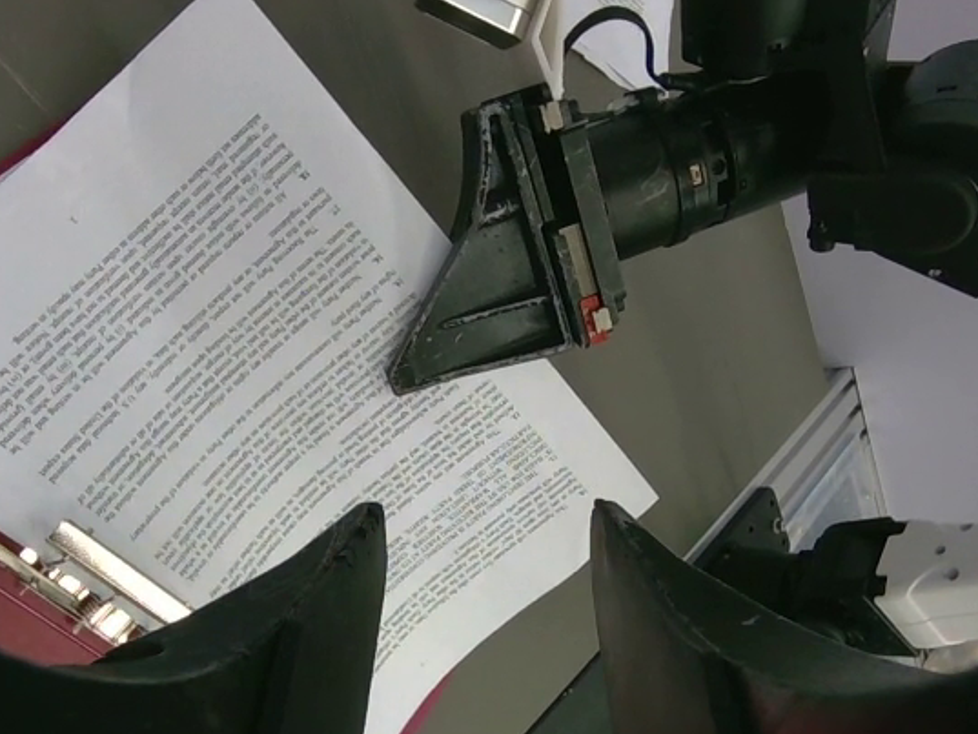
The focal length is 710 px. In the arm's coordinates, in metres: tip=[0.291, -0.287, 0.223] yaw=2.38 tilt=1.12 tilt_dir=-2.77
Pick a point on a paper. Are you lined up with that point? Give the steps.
Paper: at (146, 339)
Spot straight below the gripper: (182, 504)
Offset right in the image ≈ -0.017 m
Offset up in the image ≈ 0.069 m
Image right, in the arm's axes = (cos(yaw), sin(yaw)) = (cos(2.38), sin(2.38)) = (-0.724, 0.690)
Image up, in the arm's axes = (-sin(yaw), cos(yaw)) = (-0.690, -0.724)
Move = offset right × image right + offset up × image up = -0.017 × (-0.724, 0.690) + 0.069 × (-0.690, -0.724) = (-0.035, -0.062) m
New position = tip + move = (0.291, -0.287) + (-0.035, -0.062) = (0.256, -0.349) m
Length of the move = √((-0.035)² + (-0.062)²) = 0.071 m
Lined up (within 0.02 m)? 0.071 ≥ 0.02, so no
